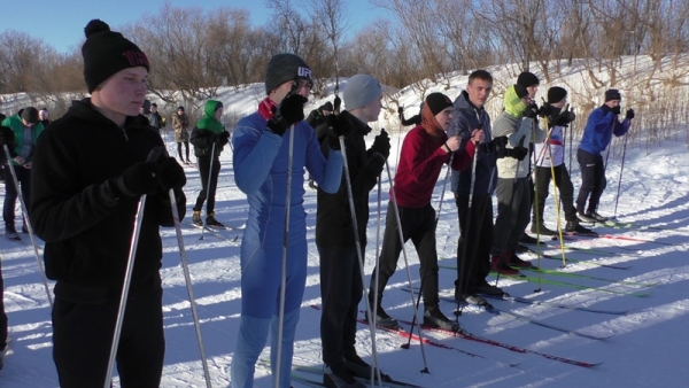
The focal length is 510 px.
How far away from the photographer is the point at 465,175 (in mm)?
4375

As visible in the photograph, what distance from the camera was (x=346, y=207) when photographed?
9.72 ft

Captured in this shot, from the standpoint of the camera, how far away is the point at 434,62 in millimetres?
19953

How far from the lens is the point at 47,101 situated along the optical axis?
96.2 ft

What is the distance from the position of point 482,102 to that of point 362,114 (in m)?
1.69

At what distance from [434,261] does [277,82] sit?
78.8 inches

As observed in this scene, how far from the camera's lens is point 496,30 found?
17906mm

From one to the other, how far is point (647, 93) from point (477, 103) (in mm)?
11109

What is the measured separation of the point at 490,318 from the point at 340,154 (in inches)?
88.3

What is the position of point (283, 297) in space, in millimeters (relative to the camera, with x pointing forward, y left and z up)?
(2283, 276, -467)

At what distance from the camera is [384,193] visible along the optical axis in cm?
880

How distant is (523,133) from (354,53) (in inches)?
977

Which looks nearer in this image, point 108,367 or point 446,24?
point 108,367

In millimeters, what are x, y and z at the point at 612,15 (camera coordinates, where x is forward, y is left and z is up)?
(15234, -8048, 5359)

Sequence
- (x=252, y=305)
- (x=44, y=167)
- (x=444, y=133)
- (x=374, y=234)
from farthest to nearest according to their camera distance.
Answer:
(x=374, y=234)
(x=444, y=133)
(x=252, y=305)
(x=44, y=167)

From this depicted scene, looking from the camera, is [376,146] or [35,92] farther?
[35,92]

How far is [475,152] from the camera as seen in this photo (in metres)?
3.92

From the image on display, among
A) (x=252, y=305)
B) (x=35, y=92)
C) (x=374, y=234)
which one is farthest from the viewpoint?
(x=35, y=92)

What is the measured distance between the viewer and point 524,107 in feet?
15.5

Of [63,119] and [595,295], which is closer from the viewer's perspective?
[63,119]

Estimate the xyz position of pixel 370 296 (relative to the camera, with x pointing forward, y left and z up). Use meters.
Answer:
(3.91, -0.20, -0.79)

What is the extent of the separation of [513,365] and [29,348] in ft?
10.5

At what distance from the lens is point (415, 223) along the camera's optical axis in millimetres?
3738
